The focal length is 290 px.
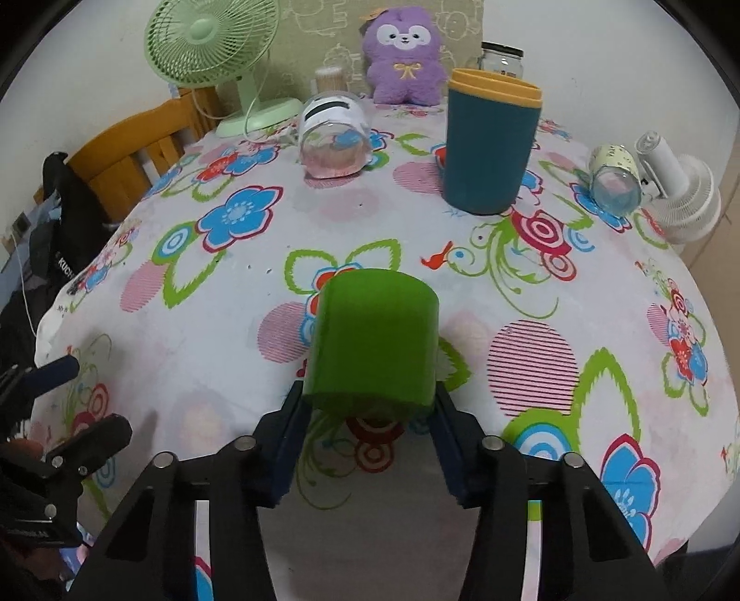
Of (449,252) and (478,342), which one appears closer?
(478,342)

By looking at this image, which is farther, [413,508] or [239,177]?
[239,177]

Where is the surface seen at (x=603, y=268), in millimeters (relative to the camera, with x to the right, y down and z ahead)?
(185, -37, 164)

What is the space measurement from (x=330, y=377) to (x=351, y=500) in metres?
0.06

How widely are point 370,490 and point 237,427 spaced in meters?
0.07

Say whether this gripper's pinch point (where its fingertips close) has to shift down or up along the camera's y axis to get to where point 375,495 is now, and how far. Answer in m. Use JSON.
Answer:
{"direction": "down", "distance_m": 0.039}

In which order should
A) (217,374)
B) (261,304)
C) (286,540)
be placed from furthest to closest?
(261,304)
(217,374)
(286,540)

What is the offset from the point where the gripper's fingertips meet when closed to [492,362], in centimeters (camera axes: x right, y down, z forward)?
(6.2, -1.3, 0.5)

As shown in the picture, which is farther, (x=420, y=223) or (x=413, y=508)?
(x=420, y=223)

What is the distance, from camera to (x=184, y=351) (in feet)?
0.49

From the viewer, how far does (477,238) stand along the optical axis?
184 millimetres

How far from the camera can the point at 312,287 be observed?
168mm

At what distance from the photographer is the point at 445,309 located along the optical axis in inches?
6.02

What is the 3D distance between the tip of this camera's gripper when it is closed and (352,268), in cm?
8.1

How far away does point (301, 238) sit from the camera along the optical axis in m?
0.20

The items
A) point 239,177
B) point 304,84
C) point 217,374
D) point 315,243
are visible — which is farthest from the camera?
point 304,84

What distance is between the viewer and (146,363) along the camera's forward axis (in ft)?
0.48

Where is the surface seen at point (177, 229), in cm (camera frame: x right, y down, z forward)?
(-18.8, -8.6, 22.5)

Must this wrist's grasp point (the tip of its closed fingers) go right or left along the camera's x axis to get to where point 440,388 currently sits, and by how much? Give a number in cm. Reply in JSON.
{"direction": "right", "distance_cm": 2.7}

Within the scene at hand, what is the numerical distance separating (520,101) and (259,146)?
333 mm

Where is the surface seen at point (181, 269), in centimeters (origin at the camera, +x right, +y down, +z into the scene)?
(-14.9, -3.8, 19.1)

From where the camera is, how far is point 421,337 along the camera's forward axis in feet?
0.32

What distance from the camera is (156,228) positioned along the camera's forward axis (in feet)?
0.77

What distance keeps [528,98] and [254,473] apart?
0.740 ft

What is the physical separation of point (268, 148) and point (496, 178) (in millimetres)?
291

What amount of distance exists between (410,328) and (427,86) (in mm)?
482

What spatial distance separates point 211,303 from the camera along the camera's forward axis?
16.8cm
